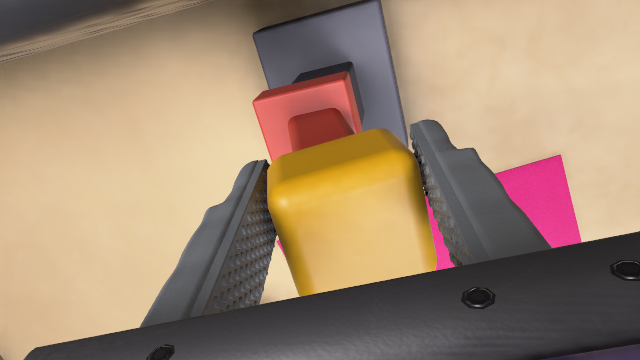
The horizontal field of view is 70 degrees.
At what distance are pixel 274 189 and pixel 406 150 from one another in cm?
4.5

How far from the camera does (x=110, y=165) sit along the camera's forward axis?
46.0cm

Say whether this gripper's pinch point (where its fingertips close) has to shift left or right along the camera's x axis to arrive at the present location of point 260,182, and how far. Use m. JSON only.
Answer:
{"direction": "left", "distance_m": 0.031}

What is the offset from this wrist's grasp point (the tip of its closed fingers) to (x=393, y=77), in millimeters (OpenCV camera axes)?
(47, -74, 163)

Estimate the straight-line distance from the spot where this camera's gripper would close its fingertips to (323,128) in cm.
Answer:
4.3

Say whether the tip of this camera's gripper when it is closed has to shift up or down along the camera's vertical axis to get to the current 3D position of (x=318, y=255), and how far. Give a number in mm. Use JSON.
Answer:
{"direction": "down", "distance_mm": 30}

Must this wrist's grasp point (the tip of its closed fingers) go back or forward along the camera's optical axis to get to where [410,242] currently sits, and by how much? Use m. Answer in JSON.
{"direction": "back", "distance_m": 0.034}

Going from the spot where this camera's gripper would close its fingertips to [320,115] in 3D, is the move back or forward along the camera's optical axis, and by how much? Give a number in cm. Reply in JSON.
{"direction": "forward", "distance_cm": 6.1}

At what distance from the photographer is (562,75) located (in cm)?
36.2

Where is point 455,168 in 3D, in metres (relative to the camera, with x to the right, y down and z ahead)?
(0.039, -0.003, 0.129)

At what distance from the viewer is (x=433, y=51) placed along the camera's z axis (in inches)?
14.50

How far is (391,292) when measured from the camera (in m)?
0.072

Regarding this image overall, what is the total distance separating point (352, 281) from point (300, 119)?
0.390ft

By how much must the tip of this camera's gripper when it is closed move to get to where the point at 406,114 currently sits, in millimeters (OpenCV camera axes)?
(66, -52, 208)

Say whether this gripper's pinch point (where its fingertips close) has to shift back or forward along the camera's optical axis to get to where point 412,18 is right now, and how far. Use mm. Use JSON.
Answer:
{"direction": "forward", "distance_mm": 175}

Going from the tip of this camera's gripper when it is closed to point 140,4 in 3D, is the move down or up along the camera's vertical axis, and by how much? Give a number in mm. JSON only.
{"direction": "up", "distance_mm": 68}

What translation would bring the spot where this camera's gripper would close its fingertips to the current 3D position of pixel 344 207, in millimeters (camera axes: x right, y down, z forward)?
(-2, 14, -41)

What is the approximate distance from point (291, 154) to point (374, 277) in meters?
0.053

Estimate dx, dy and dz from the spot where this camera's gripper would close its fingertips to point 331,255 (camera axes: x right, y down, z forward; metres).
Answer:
(-0.006, 0.030, -0.035)

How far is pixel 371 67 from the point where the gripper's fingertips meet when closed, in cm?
18.3
